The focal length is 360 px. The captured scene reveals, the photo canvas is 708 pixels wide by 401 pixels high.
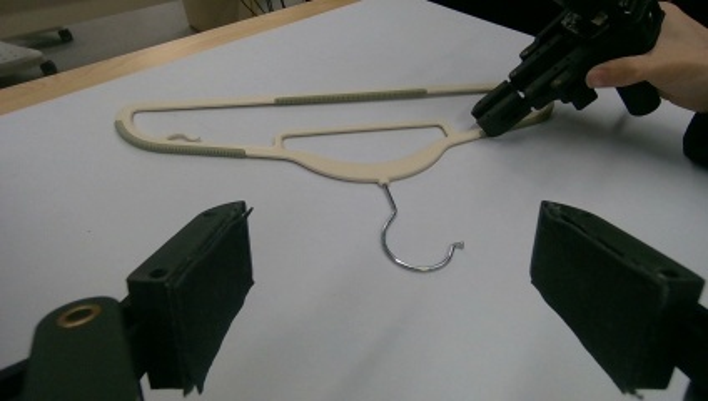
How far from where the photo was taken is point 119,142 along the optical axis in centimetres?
28.9

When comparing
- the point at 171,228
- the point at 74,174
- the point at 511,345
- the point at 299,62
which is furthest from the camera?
the point at 299,62

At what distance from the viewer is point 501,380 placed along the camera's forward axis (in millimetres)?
179

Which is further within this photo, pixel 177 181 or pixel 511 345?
pixel 177 181

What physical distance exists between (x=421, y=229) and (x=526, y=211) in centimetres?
8.2

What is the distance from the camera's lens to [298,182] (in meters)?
0.27

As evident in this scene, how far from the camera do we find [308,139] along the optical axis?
0.31 metres

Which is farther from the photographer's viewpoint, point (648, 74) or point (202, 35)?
point (202, 35)

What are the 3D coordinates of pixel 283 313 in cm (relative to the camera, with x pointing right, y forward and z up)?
(-3.9, 19.8, -6.1)

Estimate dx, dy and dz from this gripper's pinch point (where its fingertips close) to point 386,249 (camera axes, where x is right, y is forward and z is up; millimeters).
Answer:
(11, 116, -24)

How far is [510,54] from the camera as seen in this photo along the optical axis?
0.44 m

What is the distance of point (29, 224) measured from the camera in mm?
229

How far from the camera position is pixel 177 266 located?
0.07 m

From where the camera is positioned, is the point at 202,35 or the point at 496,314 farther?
the point at 202,35

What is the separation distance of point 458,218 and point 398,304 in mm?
82

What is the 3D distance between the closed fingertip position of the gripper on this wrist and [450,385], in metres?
0.11

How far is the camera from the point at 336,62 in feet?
1.32

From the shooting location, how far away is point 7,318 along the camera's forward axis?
187 mm

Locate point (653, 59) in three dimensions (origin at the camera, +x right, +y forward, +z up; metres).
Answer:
(0.217, 0.261, 0.103)

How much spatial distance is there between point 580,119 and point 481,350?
0.891 ft

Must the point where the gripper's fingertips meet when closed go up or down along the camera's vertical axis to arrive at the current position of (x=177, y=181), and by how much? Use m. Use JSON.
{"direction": "up", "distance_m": 0.022}

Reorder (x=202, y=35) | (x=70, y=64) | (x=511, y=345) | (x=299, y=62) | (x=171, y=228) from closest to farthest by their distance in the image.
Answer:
(x=511, y=345) < (x=171, y=228) < (x=299, y=62) < (x=202, y=35) < (x=70, y=64)

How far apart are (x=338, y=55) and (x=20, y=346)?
0.37m

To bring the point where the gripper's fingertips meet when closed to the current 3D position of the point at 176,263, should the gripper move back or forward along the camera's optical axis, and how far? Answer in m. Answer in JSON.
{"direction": "back", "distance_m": 0.046}

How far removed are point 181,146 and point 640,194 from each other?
0.36m

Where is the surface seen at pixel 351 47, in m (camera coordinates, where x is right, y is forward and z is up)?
(-0.004, 0.433, 0.183)

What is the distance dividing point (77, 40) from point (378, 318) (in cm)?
216.6
